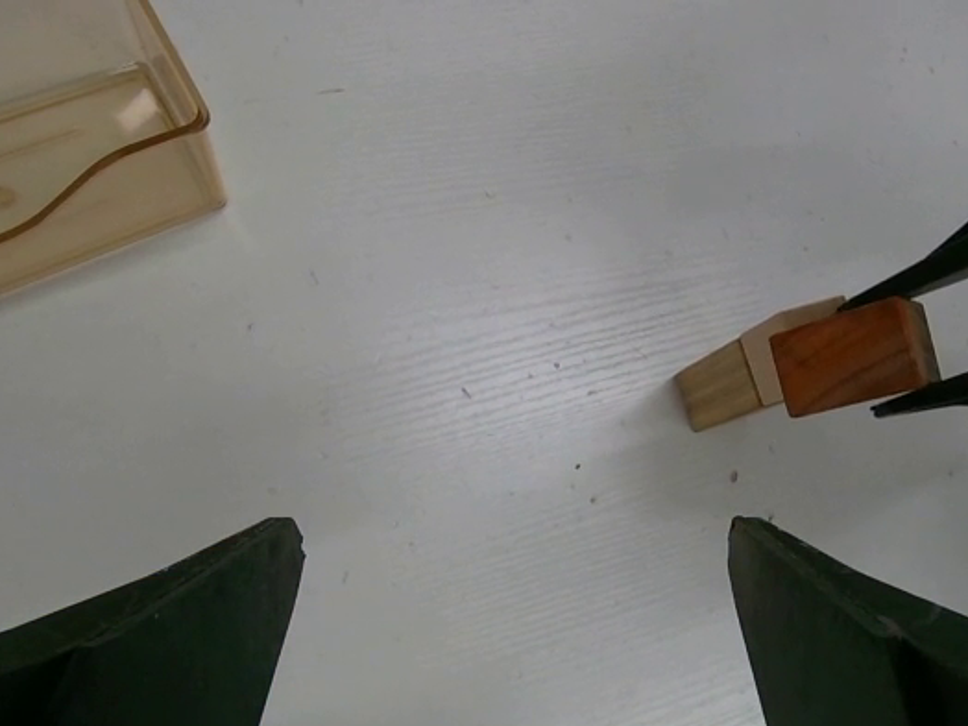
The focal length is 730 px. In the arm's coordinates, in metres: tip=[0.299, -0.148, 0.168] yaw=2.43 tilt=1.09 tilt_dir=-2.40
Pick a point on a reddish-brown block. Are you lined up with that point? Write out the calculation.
Reddish-brown block: pixel (850, 357)
Going straight down, the gripper lands at: (434, 563)
Error right in the picture ≈ 0.125 m
Error up in the picture ≈ 0.064 m
Picture right, in the arm's axes = (cos(yaw), sin(yaw)) = (cos(2.43), sin(2.43)) = (-0.757, 0.653)
Picture up, in the arm's axes = (-sin(yaw), cos(yaw)) = (-0.653, -0.757)
Move = error right × picture right + error up × picture up = 0.125 × (-0.757, 0.653) + 0.064 × (-0.653, -0.757) = (-0.136, 0.033) m
Goal = tip + move = (0.299, -0.148) + (-0.136, 0.033) = (0.163, -0.115) m
Distance to move = √((-0.136)² + 0.033²) = 0.140 m
Lined up (within 0.02 m)? 0.140 ≥ 0.02, so no
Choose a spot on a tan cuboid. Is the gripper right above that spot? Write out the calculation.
Tan cuboid: pixel (739, 375)
Going straight down, the gripper lands at: (434, 563)
Error right in the picture ≈ 0.112 m
Error up in the picture ≈ 0.072 m
Picture right, in the arm's axes = (cos(yaw), sin(yaw)) = (cos(2.43), sin(2.43)) = (-0.757, 0.653)
Picture up, in the arm's axes = (-sin(yaw), cos(yaw)) = (-0.653, -0.757)
Move = error right × picture right + error up × picture up = 0.112 × (-0.757, 0.653) + 0.072 × (-0.653, -0.757) = (-0.132, 0.019) m
Goal = tip + move = (0.299, -0.148) + (-0.132, 0.019) = (0.167, -0.129) m
Distance to move = √((-0.132)² + 0.019²) = 0.133 m
Lined up (within 0.02 m)? 0.133 ≥ 0.02, so no
